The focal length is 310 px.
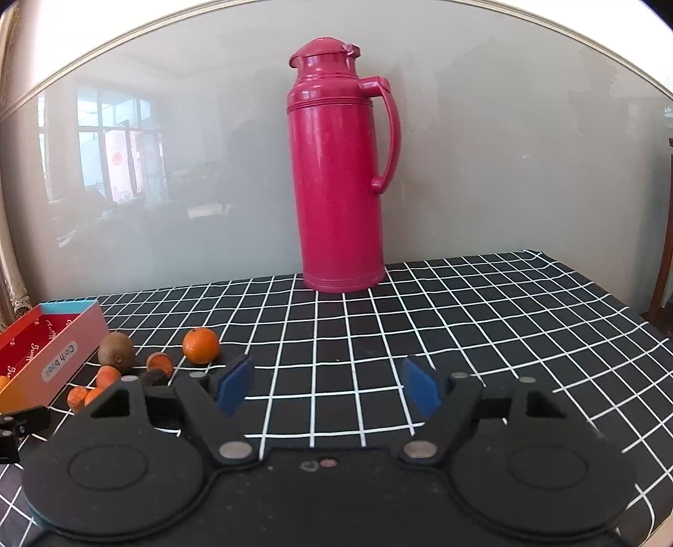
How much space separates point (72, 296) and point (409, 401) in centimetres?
78.0

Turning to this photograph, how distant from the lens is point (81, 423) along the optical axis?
0.172 ft

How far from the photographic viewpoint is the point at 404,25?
16.04 inches

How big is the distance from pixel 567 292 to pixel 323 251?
0.382m

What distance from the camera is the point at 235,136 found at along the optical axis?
482 mm

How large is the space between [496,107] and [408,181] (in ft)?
0.797

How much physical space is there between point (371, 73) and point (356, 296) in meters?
0.384

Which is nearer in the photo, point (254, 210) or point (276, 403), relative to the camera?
point (276, 403)

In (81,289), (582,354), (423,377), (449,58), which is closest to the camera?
(423,377)

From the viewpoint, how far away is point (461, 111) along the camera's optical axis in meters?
0.472

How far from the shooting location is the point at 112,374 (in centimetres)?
26.1

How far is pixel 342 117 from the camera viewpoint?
1.230ft

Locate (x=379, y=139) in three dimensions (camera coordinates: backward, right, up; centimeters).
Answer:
(-47.5, 8.1, 24.3)

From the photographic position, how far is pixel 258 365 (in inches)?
12.41

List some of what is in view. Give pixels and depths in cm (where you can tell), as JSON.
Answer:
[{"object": "thermos", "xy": [341, 185], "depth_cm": 41.1}, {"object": "checked tablecloth", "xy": [463, 320], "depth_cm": 35.6}, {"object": "box", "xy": [63, 351]}]

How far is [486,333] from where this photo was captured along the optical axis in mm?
323

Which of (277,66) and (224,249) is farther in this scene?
(224,249)

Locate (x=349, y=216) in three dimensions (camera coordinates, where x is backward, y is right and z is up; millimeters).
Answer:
(-428, 26, 96)
